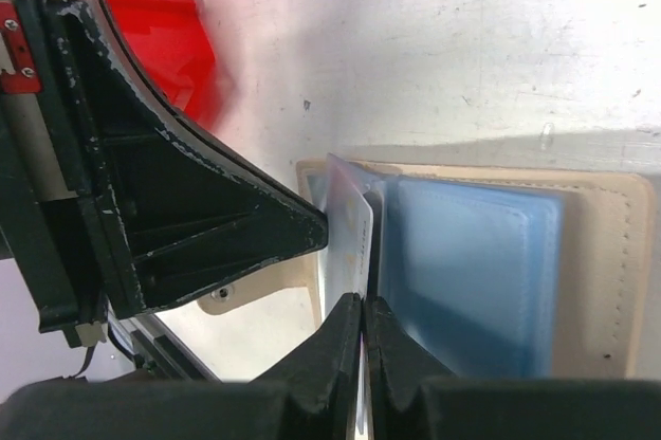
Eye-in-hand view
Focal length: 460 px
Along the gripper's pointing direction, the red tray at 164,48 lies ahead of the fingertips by 14.7 centimetres.
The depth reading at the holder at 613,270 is 10.4 centimetres.
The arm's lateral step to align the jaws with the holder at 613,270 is 5.9 centimetres to the right.
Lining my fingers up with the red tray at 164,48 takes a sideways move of 10.3 centimetres to the left.
